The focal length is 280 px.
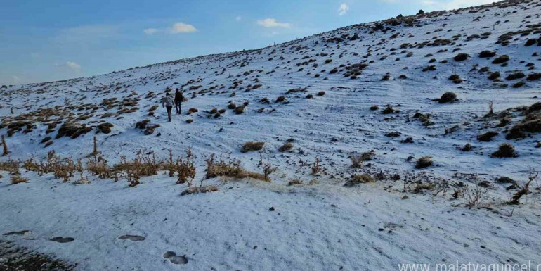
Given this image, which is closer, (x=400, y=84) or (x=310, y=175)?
(x=310, y=175)

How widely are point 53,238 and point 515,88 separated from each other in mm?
19049

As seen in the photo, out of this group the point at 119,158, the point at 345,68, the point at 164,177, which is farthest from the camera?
the point at 345,68

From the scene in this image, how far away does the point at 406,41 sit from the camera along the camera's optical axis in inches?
1213

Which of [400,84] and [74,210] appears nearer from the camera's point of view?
[74,210]

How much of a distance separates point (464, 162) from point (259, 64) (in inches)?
1350

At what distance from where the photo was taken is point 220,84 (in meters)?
31.1

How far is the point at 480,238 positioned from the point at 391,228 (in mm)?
1284

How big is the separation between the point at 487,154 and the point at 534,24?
25367 millimetres

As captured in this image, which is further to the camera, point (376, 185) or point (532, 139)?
point (532, 139)

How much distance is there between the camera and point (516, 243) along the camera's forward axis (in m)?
4.11

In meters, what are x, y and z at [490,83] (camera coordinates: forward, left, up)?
(15.19, -12.25, 2.89)

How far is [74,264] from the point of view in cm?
421

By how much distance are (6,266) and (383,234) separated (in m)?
5.86

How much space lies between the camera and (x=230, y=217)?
5369 millimetres

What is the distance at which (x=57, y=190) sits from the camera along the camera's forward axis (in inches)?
305

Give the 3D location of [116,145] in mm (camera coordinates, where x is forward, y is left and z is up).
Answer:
(15810, 8581, -547)

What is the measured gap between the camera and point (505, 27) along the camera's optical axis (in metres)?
26.6

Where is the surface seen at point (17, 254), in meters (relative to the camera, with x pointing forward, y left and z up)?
(4.60, 4.08, -1.92)

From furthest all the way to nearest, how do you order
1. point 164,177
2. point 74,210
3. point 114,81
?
1. point 114,81
2. point 164,177
3. point 74,210

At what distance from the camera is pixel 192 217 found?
17.8 feet

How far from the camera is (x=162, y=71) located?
56.4 metres

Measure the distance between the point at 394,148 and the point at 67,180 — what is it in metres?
11.0
